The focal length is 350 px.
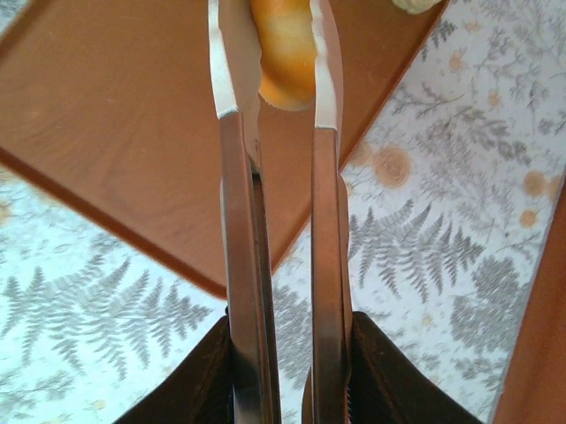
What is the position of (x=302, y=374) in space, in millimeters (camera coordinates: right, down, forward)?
(16, 147, 318)

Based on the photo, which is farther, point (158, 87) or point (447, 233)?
point (447, 233)

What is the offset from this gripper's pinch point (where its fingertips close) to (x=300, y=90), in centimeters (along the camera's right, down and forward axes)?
(0.4, -7.9, 3.3)

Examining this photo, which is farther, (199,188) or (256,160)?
(199,188)

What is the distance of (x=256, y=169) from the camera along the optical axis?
0.09 meters

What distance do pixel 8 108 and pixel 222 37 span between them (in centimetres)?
24.7

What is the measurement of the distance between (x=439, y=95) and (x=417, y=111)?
1.22 inches

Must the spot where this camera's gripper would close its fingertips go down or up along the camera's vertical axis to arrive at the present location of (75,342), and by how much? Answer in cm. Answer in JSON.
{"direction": "down", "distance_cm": 7.0}

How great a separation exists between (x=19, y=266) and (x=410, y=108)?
0.37 meters

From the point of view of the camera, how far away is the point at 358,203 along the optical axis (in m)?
0.33

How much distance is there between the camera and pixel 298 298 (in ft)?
1.03

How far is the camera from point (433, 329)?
34.9 centimetres

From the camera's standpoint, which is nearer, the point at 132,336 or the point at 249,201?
the point at 249,201

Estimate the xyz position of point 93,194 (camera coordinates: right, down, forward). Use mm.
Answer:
(-151, -16, 271)

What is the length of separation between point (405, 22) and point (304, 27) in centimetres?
27.3

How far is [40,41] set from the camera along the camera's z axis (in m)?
0.26

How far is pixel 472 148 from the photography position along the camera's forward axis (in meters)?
0.35

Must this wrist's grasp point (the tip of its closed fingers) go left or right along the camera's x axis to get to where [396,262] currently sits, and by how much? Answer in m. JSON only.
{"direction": "right", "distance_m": 0.108}

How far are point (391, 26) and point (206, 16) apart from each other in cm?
17.4

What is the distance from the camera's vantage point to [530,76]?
370 millimetres

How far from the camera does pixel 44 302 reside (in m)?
0.27

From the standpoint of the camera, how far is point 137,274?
0.28m

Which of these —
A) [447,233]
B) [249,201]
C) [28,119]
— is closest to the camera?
[249,201]

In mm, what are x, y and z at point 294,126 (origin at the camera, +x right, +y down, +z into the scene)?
(9, -79, 307)

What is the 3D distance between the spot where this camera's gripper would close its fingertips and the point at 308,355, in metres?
0.24

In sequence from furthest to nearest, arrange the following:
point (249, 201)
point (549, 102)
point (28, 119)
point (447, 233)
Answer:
point (549, 102), point (447, 233), point (28, 119), point (249, 201)

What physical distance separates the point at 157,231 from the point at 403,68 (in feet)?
0.90
